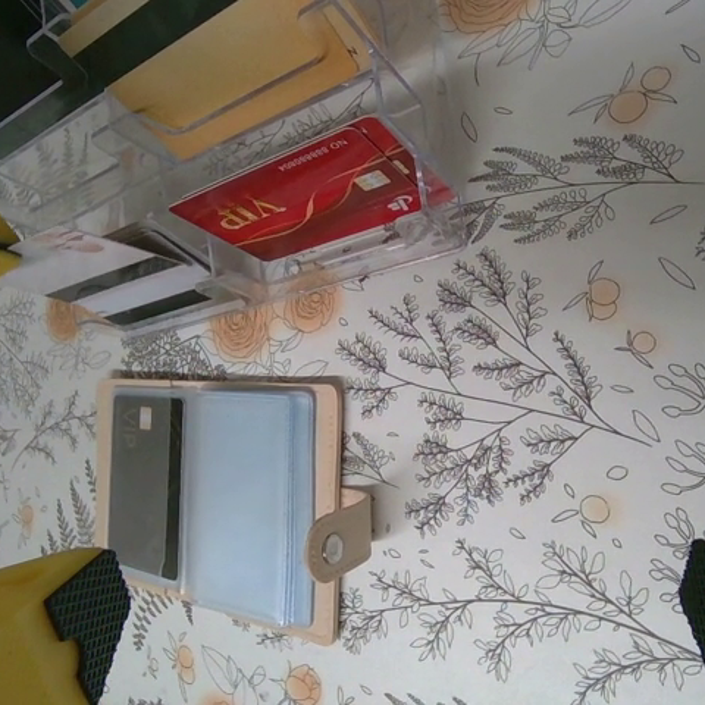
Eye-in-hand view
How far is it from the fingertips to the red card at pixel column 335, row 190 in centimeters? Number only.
14.5
